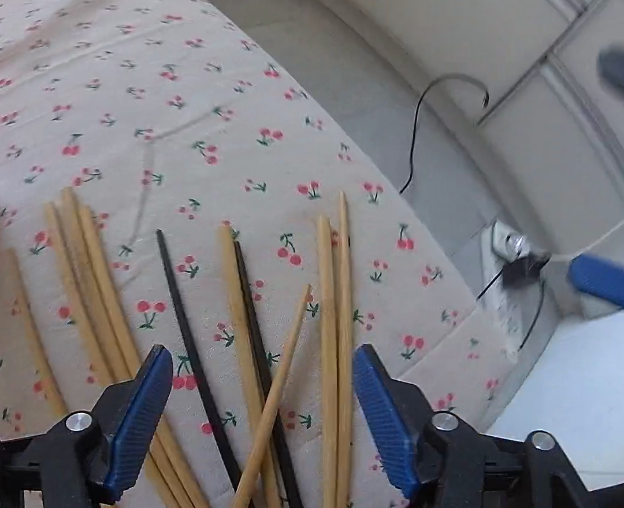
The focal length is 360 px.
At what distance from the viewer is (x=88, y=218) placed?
16.5 cm

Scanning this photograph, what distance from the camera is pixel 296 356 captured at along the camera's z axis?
180 millimetres

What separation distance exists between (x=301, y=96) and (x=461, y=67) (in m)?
0.47

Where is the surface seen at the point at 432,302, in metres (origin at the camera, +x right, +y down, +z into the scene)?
(0.076, 0.030, 0.215)

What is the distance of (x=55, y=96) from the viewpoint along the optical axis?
18.5 centimetres

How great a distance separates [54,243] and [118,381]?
8.3 centimetres

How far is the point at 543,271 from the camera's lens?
496 millimetres

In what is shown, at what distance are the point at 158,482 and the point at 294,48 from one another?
0.74 m

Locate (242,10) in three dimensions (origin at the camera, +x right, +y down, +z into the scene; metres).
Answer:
(-0.135, -0.548, 0.654)

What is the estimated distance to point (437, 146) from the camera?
2.154 feet

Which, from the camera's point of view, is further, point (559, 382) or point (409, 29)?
point (409, 29)

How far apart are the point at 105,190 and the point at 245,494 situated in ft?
0.58

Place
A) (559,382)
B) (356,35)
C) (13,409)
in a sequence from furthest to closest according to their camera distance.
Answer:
1. (356,35)
2. (559,382)
3. (13,409)

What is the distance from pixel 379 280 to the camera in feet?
0.69

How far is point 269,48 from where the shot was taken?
0.62 meters

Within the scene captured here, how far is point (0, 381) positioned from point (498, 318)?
626mm

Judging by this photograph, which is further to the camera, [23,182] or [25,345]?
[23,182]

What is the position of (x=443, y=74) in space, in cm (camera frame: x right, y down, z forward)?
(26.0, -33.8, 58.7)

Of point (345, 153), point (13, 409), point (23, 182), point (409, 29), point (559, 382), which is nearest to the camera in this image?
point (13, 409)

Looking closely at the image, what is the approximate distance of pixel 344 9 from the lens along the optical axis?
69.6 centimetres

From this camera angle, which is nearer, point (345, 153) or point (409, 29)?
point (345, 153)

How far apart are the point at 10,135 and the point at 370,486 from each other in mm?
316

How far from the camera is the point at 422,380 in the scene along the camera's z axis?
196mm
